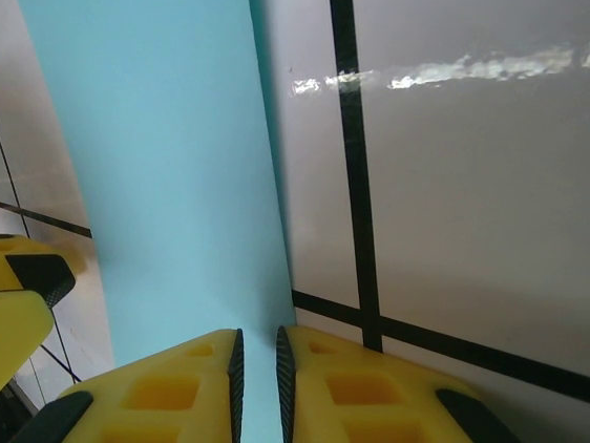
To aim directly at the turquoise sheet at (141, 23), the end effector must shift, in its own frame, up.
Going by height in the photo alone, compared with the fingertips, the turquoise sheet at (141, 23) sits higher.
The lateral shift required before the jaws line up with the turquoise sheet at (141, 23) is 3 cm to the left.
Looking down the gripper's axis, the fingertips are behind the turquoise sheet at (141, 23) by 4 cm.
